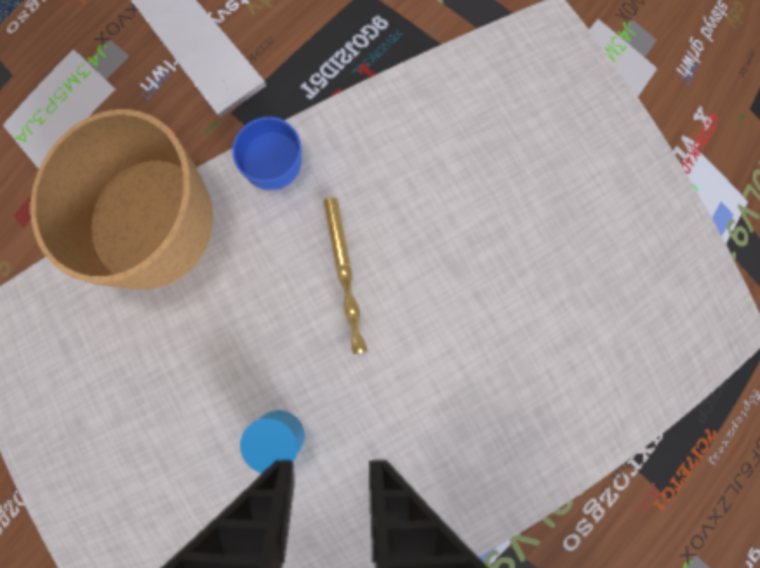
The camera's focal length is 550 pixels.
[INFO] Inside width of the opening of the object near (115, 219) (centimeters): 7.8cm
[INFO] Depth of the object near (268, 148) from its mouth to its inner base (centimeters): 1.5cm
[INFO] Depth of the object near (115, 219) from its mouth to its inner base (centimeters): 5.5cm
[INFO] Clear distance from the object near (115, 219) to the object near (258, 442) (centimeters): 8.1cm
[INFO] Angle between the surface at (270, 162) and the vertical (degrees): 90°
